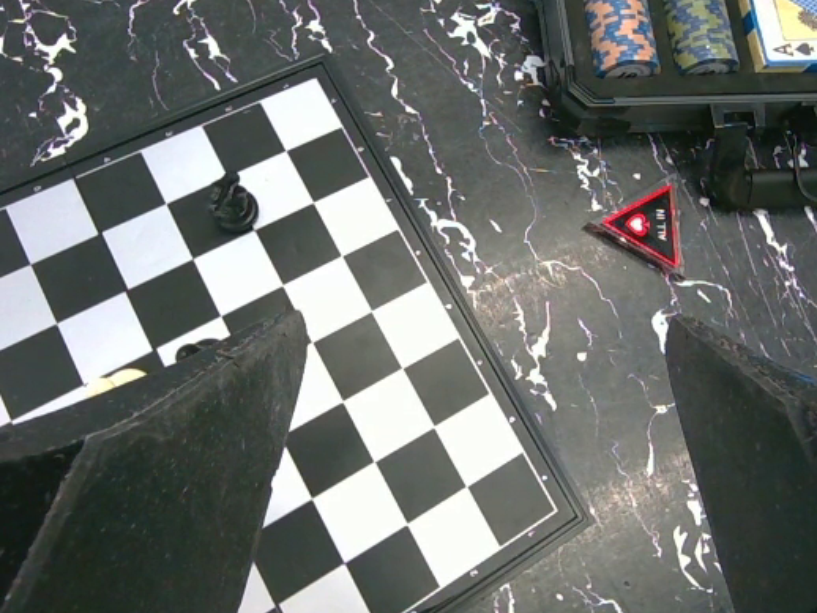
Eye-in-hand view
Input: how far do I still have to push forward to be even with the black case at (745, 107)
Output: 228 mm
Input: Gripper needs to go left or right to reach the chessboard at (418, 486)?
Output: left
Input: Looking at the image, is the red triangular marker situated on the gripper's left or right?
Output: right
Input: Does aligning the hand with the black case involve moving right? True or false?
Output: true
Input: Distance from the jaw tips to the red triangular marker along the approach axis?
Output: 185 mm
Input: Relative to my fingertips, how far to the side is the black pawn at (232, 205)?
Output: left 135 mm
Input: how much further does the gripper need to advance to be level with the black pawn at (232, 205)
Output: 144 mm
